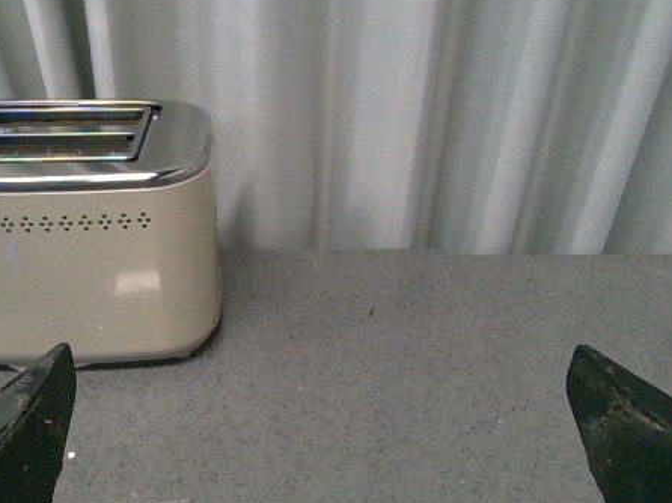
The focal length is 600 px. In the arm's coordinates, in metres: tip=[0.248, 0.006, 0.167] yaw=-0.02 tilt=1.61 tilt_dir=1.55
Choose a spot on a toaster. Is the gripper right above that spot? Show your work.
Toaster: pixel (42, 225)
Spot straight below the gripper: below the picture
Gap right in the picture ≈ -0.162 m
Gap up in the picture ≈ 0.288 m
Picture right, in the arm's axes = (cos(yaw), sin(yaw)) = (cos(-0.02), sin(-0.02)) = (1.000, -0.020)
Picture up, in the arm's axes = (-sin(yaw), cos(yaw)) = (0.020, 1.000)
Move = gap right × picture right + gap up × picture up = -0.162 × (1.000, -0.020) + 0.288 × (0.020, 1.000) = (-0.156, 0.291) m
Target = tip + move = (0.248, 0.006) + (-0.156, 0.291) = (0.092, 0.297) m
Distance to move = √((-0.156)² + 0.291²) = 0.330 m
Lined up (within 0.02 m)? 0.330 ≥ 0.02, so no
